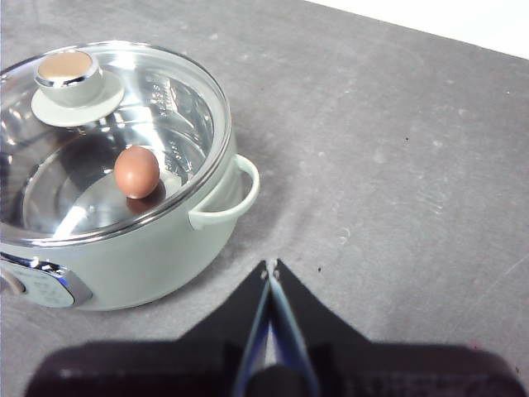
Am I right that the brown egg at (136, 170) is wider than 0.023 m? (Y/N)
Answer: Y
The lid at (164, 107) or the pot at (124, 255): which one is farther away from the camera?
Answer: the lid
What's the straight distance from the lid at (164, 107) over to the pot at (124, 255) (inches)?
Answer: 7.6 in
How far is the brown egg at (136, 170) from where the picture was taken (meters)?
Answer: 0.359 m
